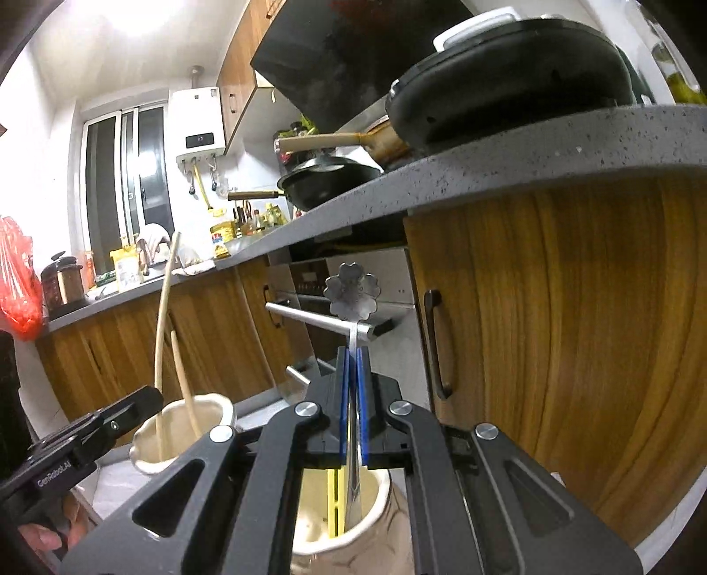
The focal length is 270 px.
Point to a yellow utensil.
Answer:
(333, 500)

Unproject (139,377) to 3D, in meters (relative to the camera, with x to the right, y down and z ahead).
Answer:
(-0.968, 0.397, 0.926)

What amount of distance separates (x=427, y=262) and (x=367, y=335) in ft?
0.424

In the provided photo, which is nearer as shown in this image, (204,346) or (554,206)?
(554,206)

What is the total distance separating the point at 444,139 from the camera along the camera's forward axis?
0.216 metres

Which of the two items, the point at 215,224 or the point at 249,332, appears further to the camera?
the point at 215,224

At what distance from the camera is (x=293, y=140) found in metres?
0.473

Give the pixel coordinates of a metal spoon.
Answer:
(352, 291)

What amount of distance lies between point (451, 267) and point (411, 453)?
0.807 feet

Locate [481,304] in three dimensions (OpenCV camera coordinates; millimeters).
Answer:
(137, 15, 261)

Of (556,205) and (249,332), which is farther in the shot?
(249,332)

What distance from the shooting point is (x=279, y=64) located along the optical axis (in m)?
0.851

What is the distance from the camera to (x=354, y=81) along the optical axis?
0.826m

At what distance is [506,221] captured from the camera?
0.694 feet

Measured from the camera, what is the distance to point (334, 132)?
1.089 metres

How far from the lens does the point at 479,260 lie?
249mm

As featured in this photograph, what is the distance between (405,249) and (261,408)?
1296mm

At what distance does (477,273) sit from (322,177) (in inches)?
28.46

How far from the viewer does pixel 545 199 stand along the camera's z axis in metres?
0.173
